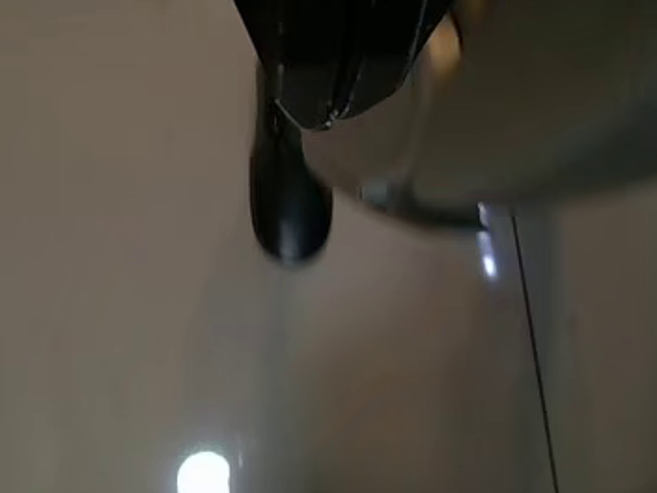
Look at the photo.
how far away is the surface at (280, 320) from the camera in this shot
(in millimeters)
632 mm.
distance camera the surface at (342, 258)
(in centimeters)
64.1 cm.
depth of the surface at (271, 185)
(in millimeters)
616 mm.
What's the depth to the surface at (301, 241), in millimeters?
629 mm.
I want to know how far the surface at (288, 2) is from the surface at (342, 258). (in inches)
22.4 in.
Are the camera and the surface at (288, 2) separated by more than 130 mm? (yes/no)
No.
